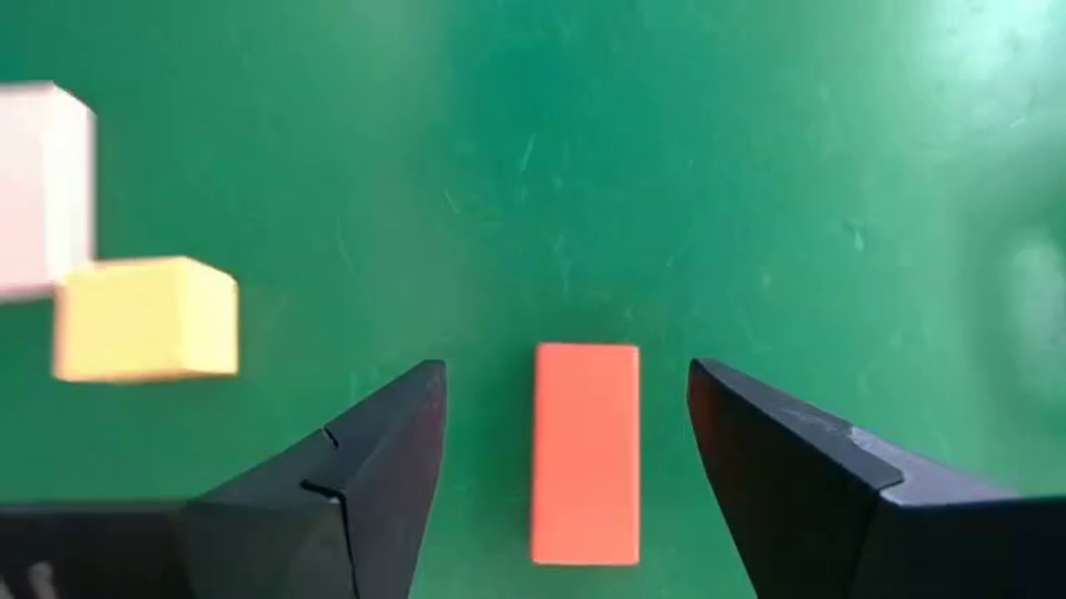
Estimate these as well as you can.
Determine the physical width of the red block at (587, 450). In meters, please. Reply in plain English.
It's about 0.03 metres across.
How far does the red block at (587, 450) extend at its longest, in meters? Reply in plain English.
Somewhere around 0.06 metres.
what is distance of the yellow-orange block at (145, 320) to the camera
In meters, please. Reply in plain English.
Close to 0.14 metres.
Let me check the distance from the red block at (587, 450) to the pale block at (40, 188). In meters, please. Reply in plain English.
approx 0.17 metres
